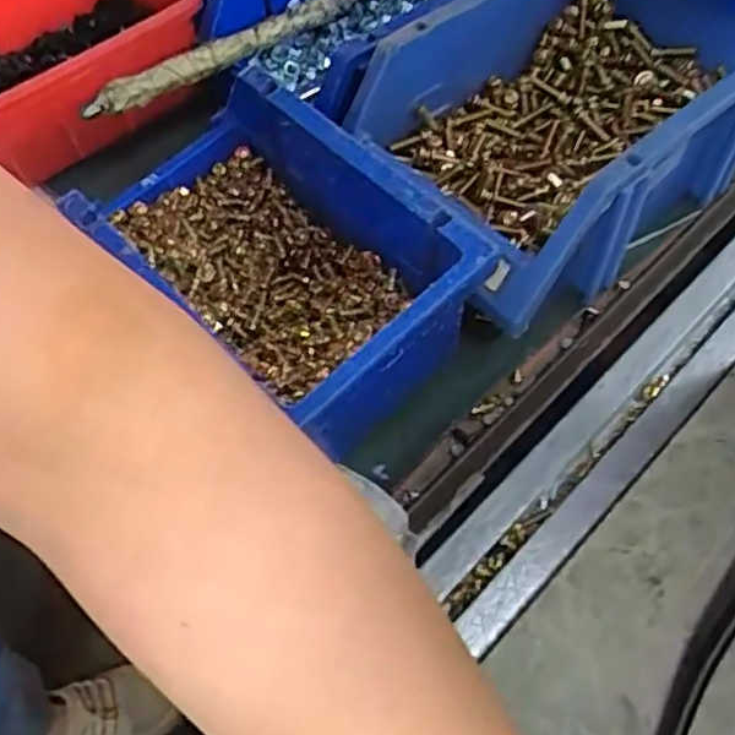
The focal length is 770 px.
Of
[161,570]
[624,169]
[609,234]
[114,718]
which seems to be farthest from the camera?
[114,718]

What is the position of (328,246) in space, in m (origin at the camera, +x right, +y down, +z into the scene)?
(-0.017, -0.053, 0.339)

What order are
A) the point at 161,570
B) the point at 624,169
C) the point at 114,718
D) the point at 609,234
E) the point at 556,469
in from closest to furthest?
the point at 161,570 < the point at 624,169 < the point at 609,234 < the point at 556,469 < the point at 114,718

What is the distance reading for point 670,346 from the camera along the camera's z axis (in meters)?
0.362

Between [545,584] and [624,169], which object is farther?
[545,584]

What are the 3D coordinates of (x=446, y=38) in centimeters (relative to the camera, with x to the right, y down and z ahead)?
(3.5, -14.6, 33.4)

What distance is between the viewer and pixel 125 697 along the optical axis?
95.7 centimetres

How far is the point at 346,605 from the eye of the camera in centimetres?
18.0

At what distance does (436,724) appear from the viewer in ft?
0.584

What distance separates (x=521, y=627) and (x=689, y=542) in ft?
0.256

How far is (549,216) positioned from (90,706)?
833mm

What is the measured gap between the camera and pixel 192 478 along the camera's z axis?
0.564ft

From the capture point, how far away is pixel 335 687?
0.177 m

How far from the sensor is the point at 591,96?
36.8 cm

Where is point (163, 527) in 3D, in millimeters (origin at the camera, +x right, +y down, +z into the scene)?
(-45, 35, 172)

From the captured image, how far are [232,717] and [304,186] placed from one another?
0.224 meters

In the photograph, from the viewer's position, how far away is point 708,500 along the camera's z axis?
31.9cm

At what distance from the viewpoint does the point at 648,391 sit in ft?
1.170

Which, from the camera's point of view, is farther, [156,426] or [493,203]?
[493,203]

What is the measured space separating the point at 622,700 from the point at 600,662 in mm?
15

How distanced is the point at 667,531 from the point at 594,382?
73mm

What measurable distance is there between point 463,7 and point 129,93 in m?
0.157

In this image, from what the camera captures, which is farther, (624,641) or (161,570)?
(624,641)
